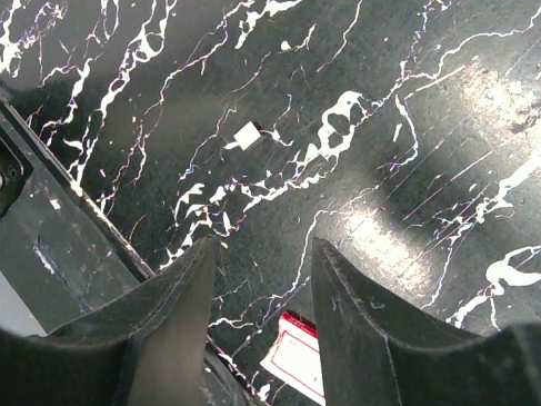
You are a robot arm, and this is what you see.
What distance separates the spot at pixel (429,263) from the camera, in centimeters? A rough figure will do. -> about 26 centimeters
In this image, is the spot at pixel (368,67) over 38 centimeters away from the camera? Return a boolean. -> false
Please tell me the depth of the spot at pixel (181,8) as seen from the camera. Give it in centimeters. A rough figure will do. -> about 31 centimeters
